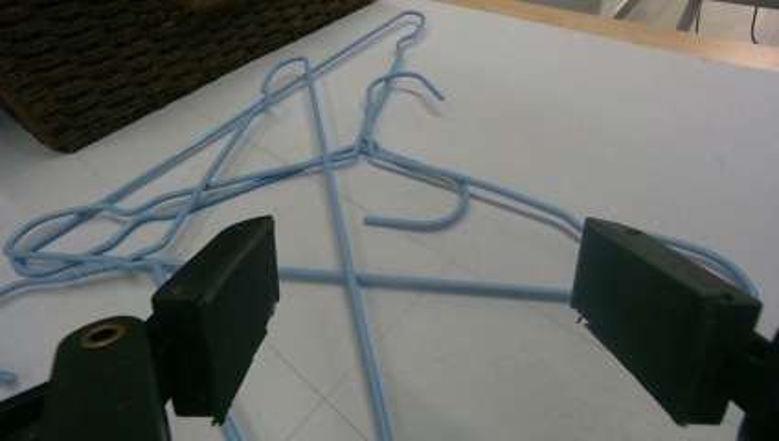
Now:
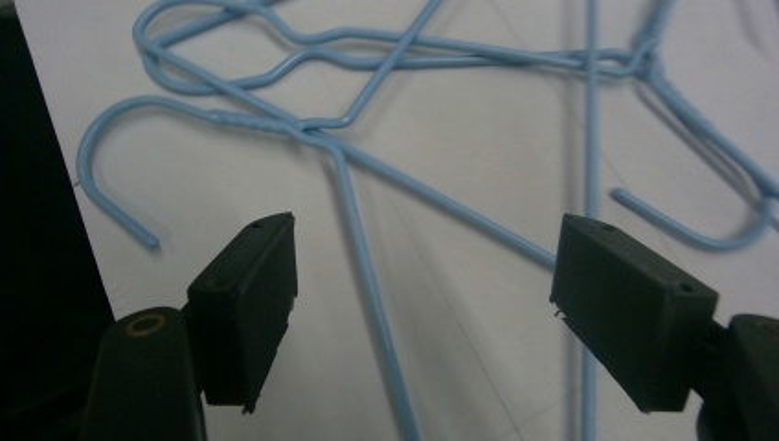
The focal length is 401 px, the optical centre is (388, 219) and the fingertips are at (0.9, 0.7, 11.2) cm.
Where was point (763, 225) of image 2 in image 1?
[466, 199]
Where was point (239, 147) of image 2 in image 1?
[88, 292]
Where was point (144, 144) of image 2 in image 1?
[9, 317]
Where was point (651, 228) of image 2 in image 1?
[397, 232]
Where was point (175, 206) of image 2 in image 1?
[34, 349]
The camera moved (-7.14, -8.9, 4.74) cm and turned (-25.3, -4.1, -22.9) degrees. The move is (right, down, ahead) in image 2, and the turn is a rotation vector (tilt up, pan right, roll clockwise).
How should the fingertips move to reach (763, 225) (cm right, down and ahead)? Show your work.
In image 1: (466, 199)
Lens distortion: small
Corrected for the turn = (466, 199) rotated by (25.3, 4.1, 22.9) degrees = (547, 53)
Parallax in x = 547 - 763 = -216 px
Pixels from centre = 547 - 388 = 159 px
Depth = (focal length * move right - pixels from centre * move ahead) / parallax = (401 * (-7.14) - 159 * 4.74) / (-216) = (-2863.14 - 753.66) / (-216) = -3616.8 / (-216) = 16.7 cm
Right of the camera ~ 15.8 cm
Down from the camera ~ 0.2 cm
From the fingertips = (right, down, depth) - fingertips = (15.8, 0.2, 16.7) - (0.9, 0.7, 11.2) = (14.9, -0.5, 5.5) cm
Is that point where the fingertips would close? no
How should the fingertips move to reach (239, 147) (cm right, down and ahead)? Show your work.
In image 1: (88, 292)
Lens distortion: small
Corrected for the turn = (88, 292) rotated by (25.3, 4.1, 22.9) degrees = (139, -6)
Parallax in y = -6 - 147 = -153 px
Pixels from centre = -6 - 219 = -225 px
Depth = (focal length * move down - pixels from centre * move ahead) / parallax = (401 * (-8.9) - (-225) * 4.74) / (-153) = (-3568.9 - (-1066.5)) / (-153) = -2502.4 / (-153) = 16.4 cm
Right of the camera = (x - centre x) * depth / focal length = (239 - 388) * 16.4 / 401 = -6.1 cm
Down from the camera = (y - centre y) * depth / focal length = (147 - 219) * 16.4 / 401 = -2.9 cm
From the fingertips = (right, down, depth) - fingertips = (-6.1, -2.9, 16.4) - (0.9, 0.7, 11.2) = (-7.0, -3.6, 5.2) cm
Is that point where the fingertips would close? no
